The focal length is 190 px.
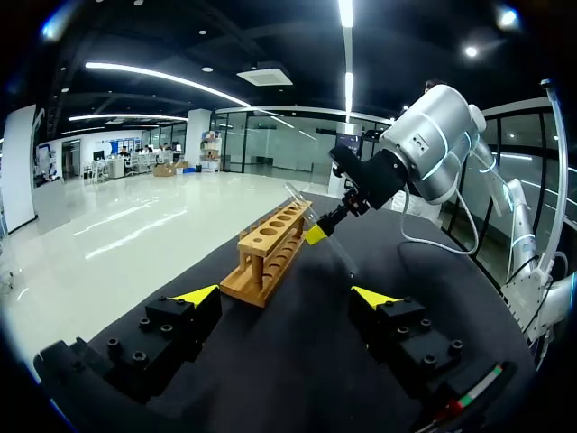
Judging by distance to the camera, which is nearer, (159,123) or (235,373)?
(235,373)

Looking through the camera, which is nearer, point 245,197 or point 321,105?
point 245,197

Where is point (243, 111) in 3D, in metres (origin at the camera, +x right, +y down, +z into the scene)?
(-1.620, -3.611, 5.428)

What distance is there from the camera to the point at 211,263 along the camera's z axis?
304mm

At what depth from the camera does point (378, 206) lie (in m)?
0.260

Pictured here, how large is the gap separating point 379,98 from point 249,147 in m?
4.186

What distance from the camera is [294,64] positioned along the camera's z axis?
2.714 metres

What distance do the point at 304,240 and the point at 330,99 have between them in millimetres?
5119

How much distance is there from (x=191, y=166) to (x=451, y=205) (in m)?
7.598

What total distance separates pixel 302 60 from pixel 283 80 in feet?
2.539

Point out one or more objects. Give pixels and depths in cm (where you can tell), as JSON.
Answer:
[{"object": "tube", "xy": [299, 201]}, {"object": "rack", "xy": [269, 248], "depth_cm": 21.6}]

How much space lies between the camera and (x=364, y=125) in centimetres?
517.7

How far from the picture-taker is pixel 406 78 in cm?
222.0

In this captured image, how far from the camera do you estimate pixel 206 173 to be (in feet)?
18.784

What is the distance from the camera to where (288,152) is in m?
5.740

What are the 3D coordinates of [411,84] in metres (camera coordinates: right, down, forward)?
(2.237, -2.554, 2.348)

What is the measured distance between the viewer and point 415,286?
0.285m

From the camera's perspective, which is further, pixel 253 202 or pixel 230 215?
pixel 253 202
